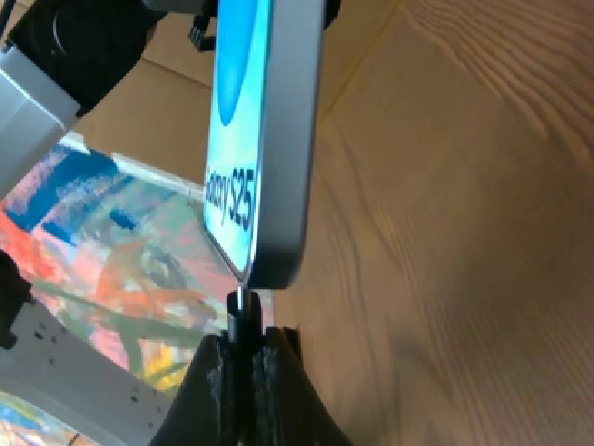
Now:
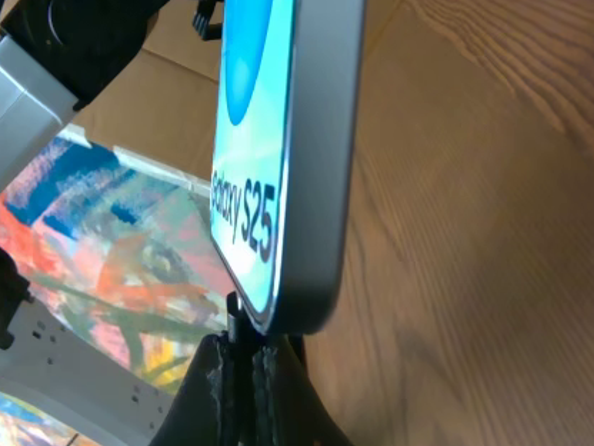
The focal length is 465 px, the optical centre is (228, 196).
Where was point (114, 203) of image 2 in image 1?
[113, 209]
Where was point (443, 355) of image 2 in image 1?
[434, 354]
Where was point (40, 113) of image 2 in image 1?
[45, 119]
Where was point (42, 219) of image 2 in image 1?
[41, 225]
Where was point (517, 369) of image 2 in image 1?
[505, 366]
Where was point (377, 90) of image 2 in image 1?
[371, 97]
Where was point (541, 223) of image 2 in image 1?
[527, 225]
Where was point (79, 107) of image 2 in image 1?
[81, 113]
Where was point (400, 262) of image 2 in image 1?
[393, 264]
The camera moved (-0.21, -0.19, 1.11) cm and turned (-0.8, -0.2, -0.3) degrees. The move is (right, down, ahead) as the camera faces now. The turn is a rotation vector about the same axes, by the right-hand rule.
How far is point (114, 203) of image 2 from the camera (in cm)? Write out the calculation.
In image 1: (113, 209)
Lens distortion: small
With the camera's turn undone = (113, 209) rotated by (0.8, 0.2, 0.3) degrees = (115, 202)
Shift in x = 115 − 114 = 1 px, too small to triangulate
Depth ≈ 99.2 cm
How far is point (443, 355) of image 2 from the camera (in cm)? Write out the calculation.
In image 1: (434, 354)
Lens distortion: small
With the camera's turn undone = (434, 354) rotated by (0.8, 0.2, 0.3) degrees = (434, 348)
Shift in x = 434 − 443 = -9 px, too small to triangulate
Depth ≈ 38.1 cm
